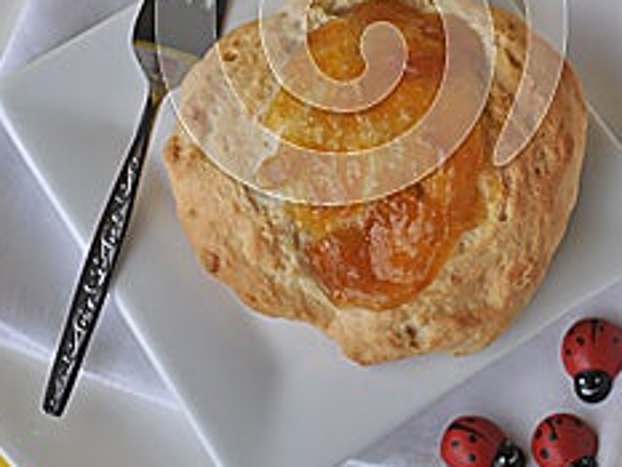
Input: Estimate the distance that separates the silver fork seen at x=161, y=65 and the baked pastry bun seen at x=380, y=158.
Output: 0.072 meters.
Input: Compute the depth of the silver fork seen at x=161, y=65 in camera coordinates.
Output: 0.633 meters.
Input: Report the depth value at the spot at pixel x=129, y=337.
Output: 0.625 meters.
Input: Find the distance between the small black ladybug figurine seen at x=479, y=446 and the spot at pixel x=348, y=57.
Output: 0.107 meters.
